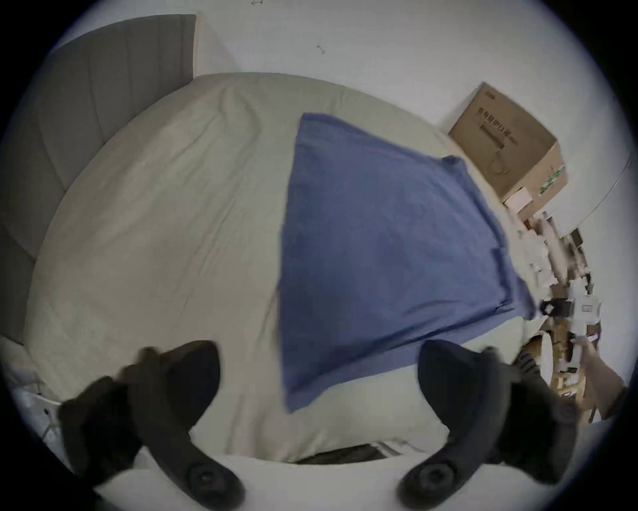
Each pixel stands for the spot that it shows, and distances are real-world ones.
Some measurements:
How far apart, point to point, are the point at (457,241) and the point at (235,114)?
508 mm
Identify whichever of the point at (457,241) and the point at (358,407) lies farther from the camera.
The point at (457,241)
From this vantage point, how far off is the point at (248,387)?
124 mm
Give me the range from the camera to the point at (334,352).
155 mm
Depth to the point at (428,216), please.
288 mm
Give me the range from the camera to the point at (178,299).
138 mm
